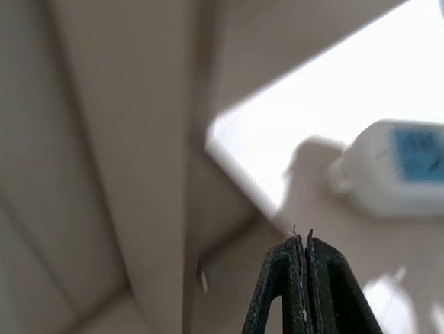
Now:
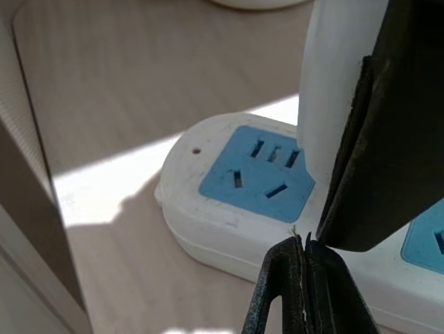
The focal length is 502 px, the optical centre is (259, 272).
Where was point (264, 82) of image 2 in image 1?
[297, 44]
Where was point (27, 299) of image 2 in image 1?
[21, 231]
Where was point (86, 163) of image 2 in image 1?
[210, 116]
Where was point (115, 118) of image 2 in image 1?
[212, 80]
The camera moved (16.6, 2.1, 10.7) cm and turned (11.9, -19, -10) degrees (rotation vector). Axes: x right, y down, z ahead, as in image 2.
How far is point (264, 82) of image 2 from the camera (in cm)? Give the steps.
In image 1: (297, 44)
Lens distortion: small
Corrected for the turn = (297, 44) rotated by (-11.9, 19, 10) degrees = (499, 171)
Disparity in x = 499 - 264 = 235 px
Pixels from centre = 499 - 259 = 240 px
Depth = (focal length * move right - pixels from centre * move ahead) / disparity = (502 * 16.6 - 240 * 10.7) / 235 = (8333.2 - 2568) / 235 = 5765.2 / 235 = 24.5 cm
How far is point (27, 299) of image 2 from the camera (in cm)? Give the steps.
In image 1: (21, 231)
Lens distortion: small
Corrected for the turn = (21, 231) rotated by (-11.9, 19, 10) degrees = (204, 312)
Disparity in x = 204 - 27 = 177 px
Pixels from centre = 204 - 259 = -55 px
Depth = (focal length * move right - pixels from centre * move ahead) / disparity = (502 * 16.6 - (-55) * 10.7) / 177 = (8333.2 - (-588.5)) / 177 = 8921.7 / 177 = 50.4 cm
